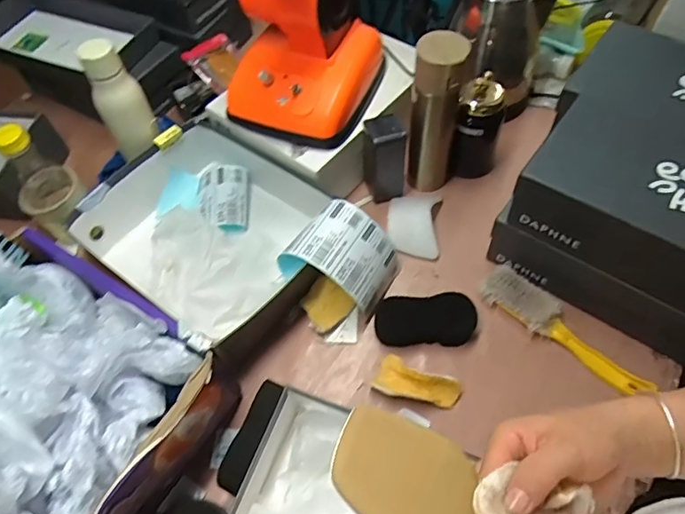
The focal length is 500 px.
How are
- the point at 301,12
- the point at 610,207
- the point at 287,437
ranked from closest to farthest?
the point at 610,207
the point at 287,437
the point at 301,12

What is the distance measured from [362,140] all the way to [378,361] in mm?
318

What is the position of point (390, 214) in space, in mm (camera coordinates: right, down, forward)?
(70, -62, 732)

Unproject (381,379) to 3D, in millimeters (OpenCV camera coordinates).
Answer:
(50, 155, 635)

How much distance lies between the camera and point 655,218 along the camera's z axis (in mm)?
509

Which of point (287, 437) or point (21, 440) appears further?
point (287, 437)

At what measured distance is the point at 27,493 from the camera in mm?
466

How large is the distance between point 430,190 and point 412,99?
0.162m

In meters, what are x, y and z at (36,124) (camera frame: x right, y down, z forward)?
(-0.496, -0.215, 0.815)

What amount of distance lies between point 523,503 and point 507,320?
38.8cm

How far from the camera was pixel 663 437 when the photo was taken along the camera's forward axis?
340 mm

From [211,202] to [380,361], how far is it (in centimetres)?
34.1

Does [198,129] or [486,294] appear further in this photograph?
[198,129]

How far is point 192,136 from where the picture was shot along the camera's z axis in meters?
0.778

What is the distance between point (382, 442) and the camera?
332 millimetres

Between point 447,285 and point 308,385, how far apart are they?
24.0 centimetres

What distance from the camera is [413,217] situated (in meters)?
0.729

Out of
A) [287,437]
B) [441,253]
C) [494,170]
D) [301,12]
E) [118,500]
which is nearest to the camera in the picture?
[118,500]

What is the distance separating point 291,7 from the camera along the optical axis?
0.630 m

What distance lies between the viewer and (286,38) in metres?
0.668

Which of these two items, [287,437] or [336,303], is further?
[336,303]

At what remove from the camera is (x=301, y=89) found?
66.8 centimetres

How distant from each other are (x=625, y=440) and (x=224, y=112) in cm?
62.7
